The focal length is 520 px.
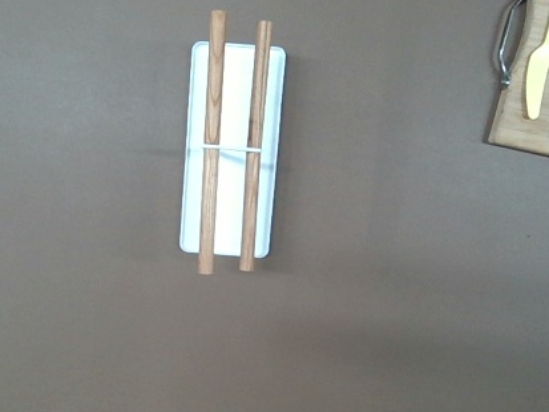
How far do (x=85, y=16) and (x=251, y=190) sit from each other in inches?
11.43

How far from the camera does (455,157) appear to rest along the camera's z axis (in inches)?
24.68

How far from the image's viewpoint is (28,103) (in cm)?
59.6

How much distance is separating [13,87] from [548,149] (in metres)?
0.622

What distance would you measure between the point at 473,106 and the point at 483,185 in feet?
0.300

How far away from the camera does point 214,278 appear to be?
62.0 centimetres

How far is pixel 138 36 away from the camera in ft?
1.965

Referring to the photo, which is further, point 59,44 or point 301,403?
point 301,403

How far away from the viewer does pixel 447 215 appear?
0.630 m

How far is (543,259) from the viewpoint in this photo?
0.640 meters

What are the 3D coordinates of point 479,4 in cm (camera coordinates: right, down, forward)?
(22.9, -22.5, 61.8)

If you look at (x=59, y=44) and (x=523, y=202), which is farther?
(x=523, y=202)

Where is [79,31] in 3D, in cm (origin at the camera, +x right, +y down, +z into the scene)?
(-22.5, -20.0, 59.5)

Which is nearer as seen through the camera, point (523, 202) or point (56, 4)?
point (56, 4)

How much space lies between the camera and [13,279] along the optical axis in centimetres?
60.6

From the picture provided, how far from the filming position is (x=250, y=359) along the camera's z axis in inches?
24.73

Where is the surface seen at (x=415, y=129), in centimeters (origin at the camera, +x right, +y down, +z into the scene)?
(16.3, -8.7, 62.3)

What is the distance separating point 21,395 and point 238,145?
418 millimetres

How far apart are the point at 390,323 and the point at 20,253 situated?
1.514ft

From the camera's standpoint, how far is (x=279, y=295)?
62.5cm

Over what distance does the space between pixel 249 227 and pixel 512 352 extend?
1.249 ft
